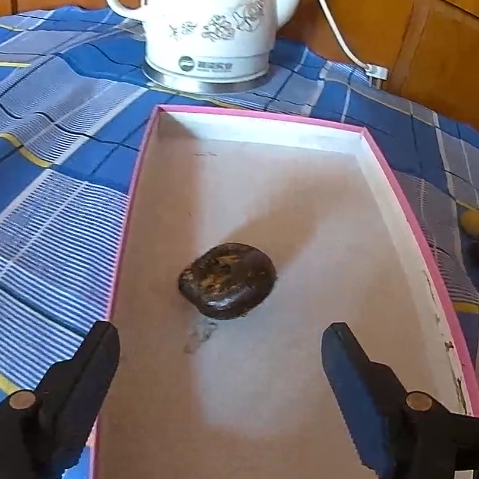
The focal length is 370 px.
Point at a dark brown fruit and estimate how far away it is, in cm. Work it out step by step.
Pixel: (233, 278)
Opposite edges: (196, 308), (261, 251)
Apparent span = √((261 − 196)² + (308 − 251)²) = 86 px
Actual span ≈ 4.5 cm
Depth = focal length × actual span / apparent span = 370 × 4.5 / 86 = 19.4 cm
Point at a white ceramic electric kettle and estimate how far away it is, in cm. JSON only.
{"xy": [213, 10], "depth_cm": 31.2}
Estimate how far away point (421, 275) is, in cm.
21.2
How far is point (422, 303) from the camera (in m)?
0.206
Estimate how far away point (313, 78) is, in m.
0.446
